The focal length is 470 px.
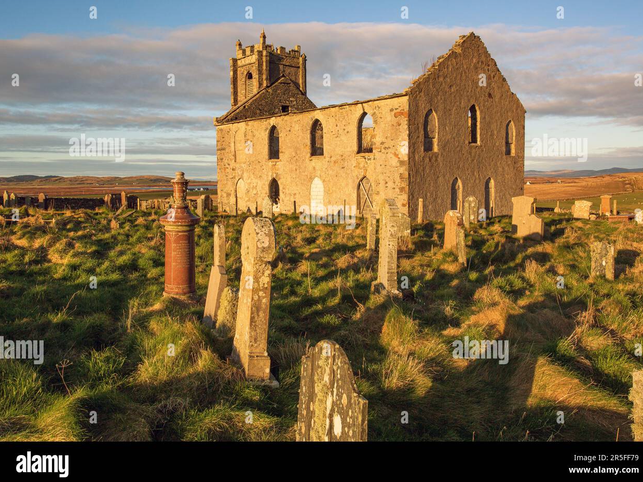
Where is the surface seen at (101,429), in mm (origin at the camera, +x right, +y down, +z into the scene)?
(-2057, 1761, 4449)

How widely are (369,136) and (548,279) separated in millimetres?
18137

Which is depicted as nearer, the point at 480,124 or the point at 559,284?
the point at 559,284

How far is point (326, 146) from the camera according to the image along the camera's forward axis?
73.0ft

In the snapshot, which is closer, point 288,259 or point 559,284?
point 559,284

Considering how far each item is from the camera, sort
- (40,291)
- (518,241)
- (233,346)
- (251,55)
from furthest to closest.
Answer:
(251,55) > (518,241) > (40,291) > (233,346)

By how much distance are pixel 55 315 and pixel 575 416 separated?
757cm

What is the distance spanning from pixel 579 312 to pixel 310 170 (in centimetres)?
1639

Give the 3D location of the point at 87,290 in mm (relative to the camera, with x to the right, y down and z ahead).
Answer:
(-4551, 961, 9272)

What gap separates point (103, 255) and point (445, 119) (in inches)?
596

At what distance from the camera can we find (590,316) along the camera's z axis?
7841 mm

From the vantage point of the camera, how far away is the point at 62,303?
8.56 metres

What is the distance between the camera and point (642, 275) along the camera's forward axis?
10.8 meters

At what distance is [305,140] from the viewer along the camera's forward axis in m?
23.2

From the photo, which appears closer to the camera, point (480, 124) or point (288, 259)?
point (288, 259)

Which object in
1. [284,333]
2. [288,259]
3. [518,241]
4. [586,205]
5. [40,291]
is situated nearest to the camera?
[284,333]

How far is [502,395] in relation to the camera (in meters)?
5.69

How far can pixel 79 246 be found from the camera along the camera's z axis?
12441 millimetres

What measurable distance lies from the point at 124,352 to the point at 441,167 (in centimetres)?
1706

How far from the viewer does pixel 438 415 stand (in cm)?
521

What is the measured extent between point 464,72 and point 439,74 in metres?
1.96

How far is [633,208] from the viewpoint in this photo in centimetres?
3029

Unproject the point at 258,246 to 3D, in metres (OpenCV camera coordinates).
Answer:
(-0.77, 0.06, 5.80)
